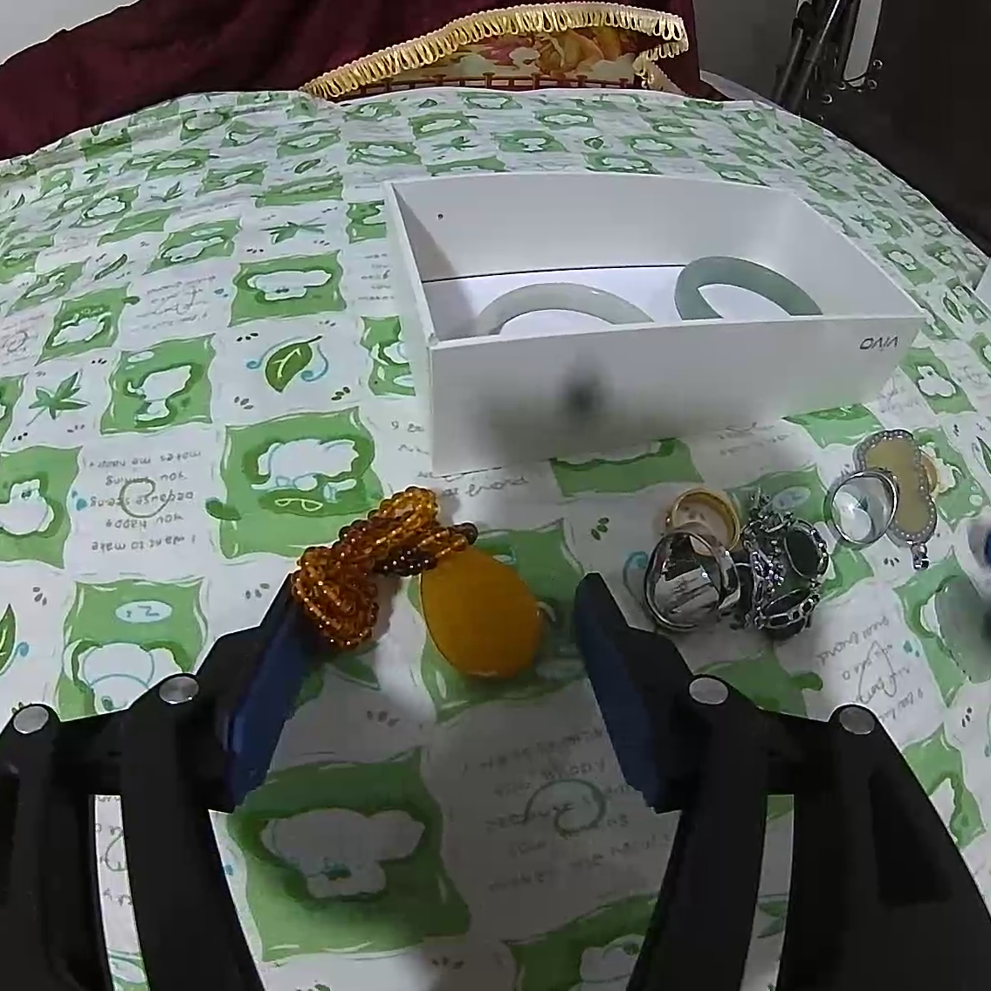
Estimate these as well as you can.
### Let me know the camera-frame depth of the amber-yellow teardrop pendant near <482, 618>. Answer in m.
0.111 m.

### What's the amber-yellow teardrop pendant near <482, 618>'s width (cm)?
2.4 cm.

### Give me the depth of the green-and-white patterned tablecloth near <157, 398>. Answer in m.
0.161 m.

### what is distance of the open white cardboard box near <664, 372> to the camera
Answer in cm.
13.0 cm.

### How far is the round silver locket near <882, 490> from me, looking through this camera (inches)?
5.3 in.

